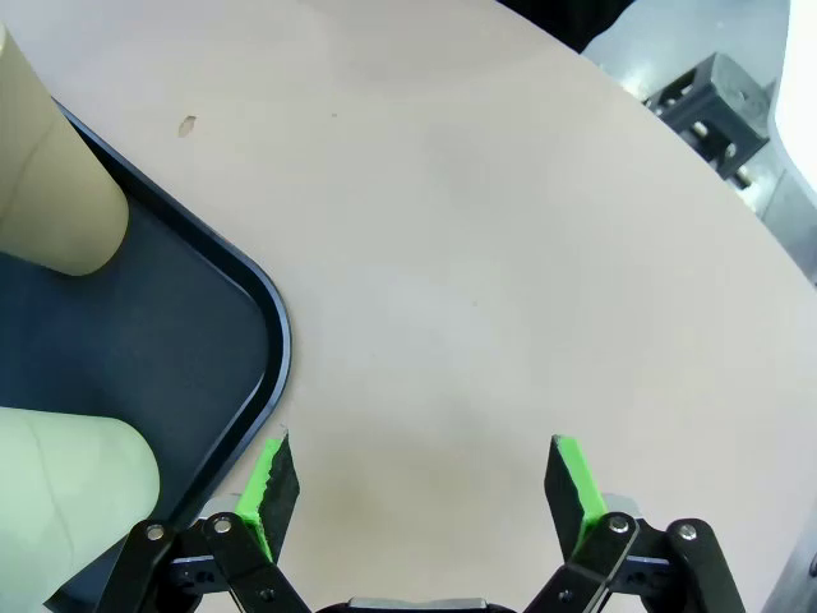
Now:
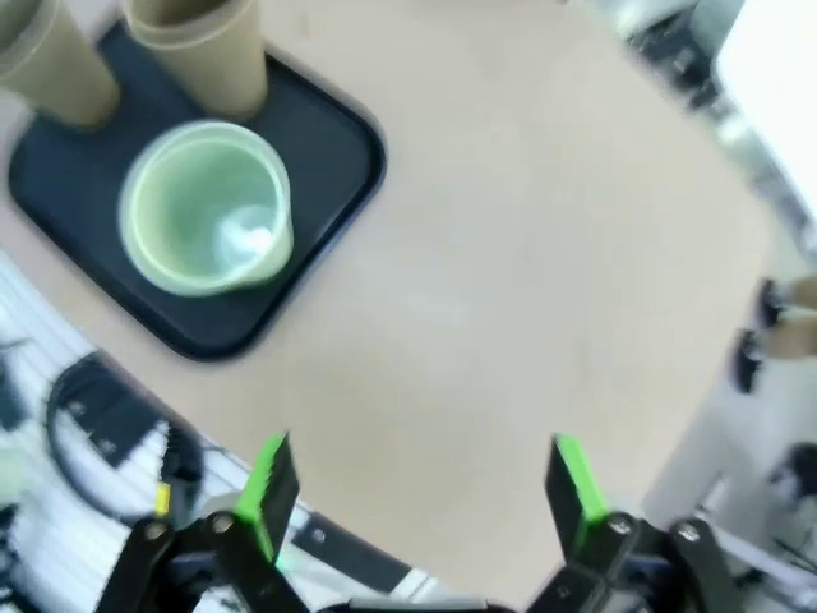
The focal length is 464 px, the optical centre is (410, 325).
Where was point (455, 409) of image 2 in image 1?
out of view
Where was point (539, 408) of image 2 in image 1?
out of view
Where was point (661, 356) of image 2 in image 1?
hidden
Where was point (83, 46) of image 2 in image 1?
out of view
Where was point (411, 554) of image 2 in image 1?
out of view
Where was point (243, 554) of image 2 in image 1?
on the gripper
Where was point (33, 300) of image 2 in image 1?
out of view
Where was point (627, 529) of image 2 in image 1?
on the gripper
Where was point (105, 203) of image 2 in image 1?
out of view
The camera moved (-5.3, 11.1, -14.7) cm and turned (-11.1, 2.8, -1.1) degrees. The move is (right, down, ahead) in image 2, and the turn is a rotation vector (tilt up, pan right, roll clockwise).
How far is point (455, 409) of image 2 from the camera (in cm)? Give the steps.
In image 1: out of view, so can't triangulate
Depth ≈ 41.1 cm
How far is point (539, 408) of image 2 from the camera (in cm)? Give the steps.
In image 1: out of view, so can't triangulate
Depth ≈ 42.5 cm
